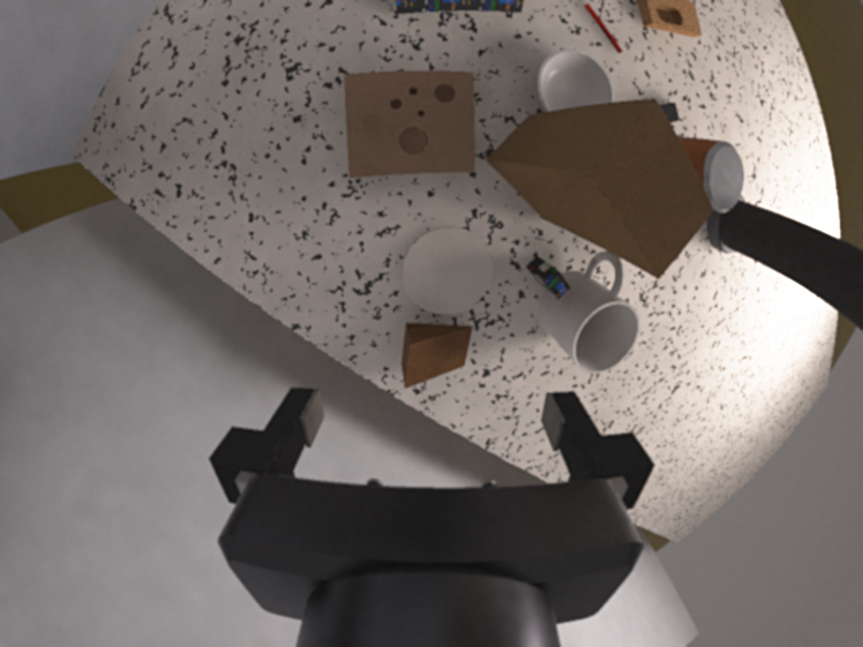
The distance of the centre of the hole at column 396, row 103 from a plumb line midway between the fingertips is 6 inches.
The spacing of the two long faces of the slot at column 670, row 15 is 1 inch.
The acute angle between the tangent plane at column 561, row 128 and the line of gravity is 0°.
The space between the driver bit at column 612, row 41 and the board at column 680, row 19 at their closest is 2 inches.
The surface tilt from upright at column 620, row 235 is 0°.
